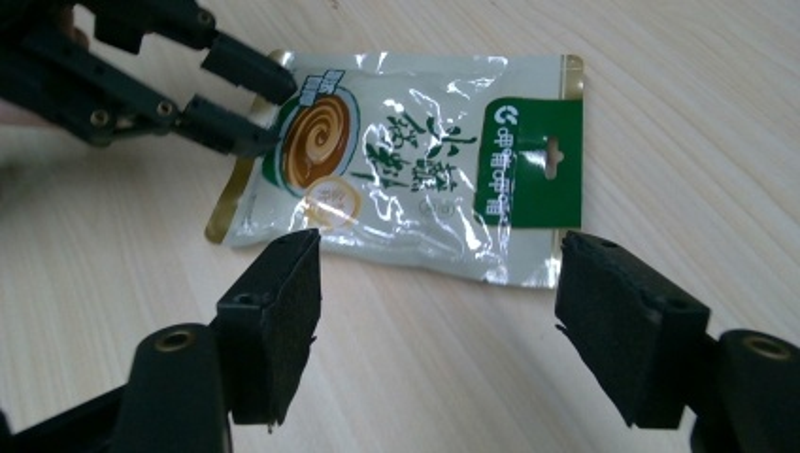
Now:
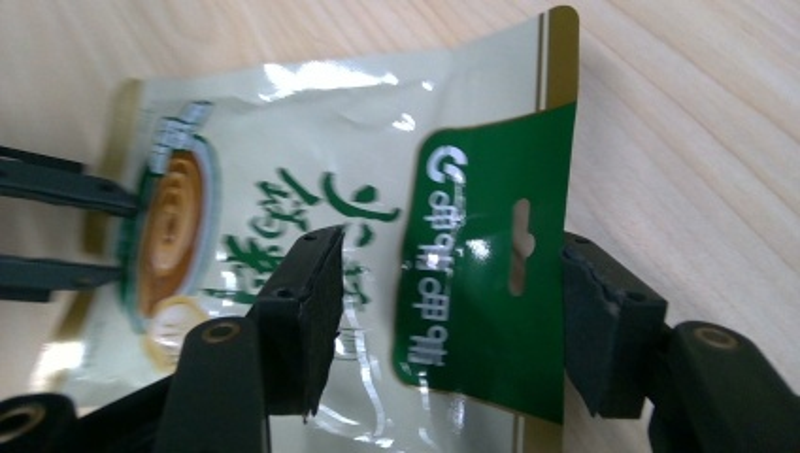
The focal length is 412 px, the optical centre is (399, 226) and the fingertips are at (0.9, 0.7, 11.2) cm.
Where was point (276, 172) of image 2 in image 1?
[398, 113]
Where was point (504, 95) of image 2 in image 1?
[540, 87]
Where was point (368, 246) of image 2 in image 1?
[456, 155]
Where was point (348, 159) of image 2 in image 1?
[442, 110]
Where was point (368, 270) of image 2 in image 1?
[456, 168]
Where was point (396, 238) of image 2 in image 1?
[475, 151]
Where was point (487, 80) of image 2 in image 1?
[529, 78]
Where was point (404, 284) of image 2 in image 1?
[482, 173]
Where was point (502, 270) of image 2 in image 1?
[541, 168]
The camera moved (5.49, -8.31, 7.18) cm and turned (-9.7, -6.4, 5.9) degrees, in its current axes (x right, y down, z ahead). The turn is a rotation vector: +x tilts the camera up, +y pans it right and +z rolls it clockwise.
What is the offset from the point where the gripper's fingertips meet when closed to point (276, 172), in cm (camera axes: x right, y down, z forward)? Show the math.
Match in image 1: (398, 113)
Lens distortion: small
Corrected for the turn = (398, 113) rotated by (9.7, 6.4, -5.9) degrees = (429, 31)
Parallax in x = 429 − 276 = 153 px
Pixels from centre = 429 − 399 = 30 px
Depth = (focal length × move right − pixels from centre × move ahead) ÷ parallax = (412 × 5.49 − 30 × 7.18) ÷ 153 = (2261.88 − 215.4) ÷ 153 = 2046.48 ÷ 153 = 13.4 cm
Right of the camera = (x − centre x) × depth ÷ focal length = (276 − 399) × 13.4 ÷ 412 = -4.0 cm
Down from the camera = (y − centre y) × depth ÷ focal length = (172 − 226) × 13.4 ÷ 412 = -1.8 cm
From the fingertips = (right, down, depth) − fingertips = (-4.0, -1.8, 13.4) − (0.9, 0.7, 11.2) = (-4.9, -2.5, 2.2) cm
Would closing now pinch that exact spot? no
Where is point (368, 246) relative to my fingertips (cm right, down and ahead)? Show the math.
Match in image 1: (456, 155)
Lens distortion: small
Corrected for the turn = (456, 155) rotated by (9.7, 6.4, -5.9) degrees = (496, 69)
Parallax in y = 69 − 246 = -177 px
Pixels from centre = 69 − 226 = -157 px
Depth = (focal length × move down − pixels from centre × move ahead) ÷ parallax = (412 × (-8.31) − (-157) × 7.18) ÷ (-177) = (-3423.72 − (-1127.26)) ÷ (-177) = -2296.46 ÷ (-177) = 13.0 cm
Right of the camera = (x − centre x) × depth ÷ focal length = (368 − 399) × 13.0 ÷ 412 = -1.0 cm
Down from the camera = (y − centre y) × depth ÷ focal length = (246 − 226) × 13.0 ÷ 412 = 0.6 cm
From the fingertips = (right, down, depth) − fingertips = (-1.0, 0.6, 13.0) − (0.9, 0.7, 11.2) = (-1.9, -0.1, 1.8) cm
Would closing now pinch that exact spot? no
